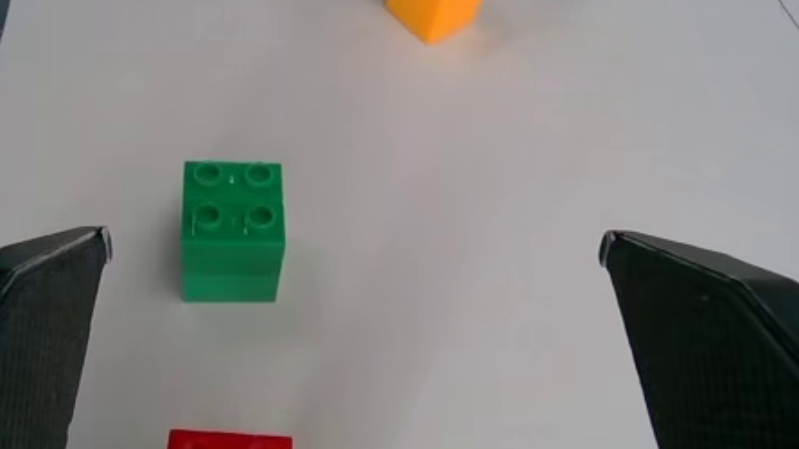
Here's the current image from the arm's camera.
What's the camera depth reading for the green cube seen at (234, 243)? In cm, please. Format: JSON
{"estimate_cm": 20.5}

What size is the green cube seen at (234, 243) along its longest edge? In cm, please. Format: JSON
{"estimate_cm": 4.5}

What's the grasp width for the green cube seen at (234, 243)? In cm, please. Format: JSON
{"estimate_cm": 3.0}

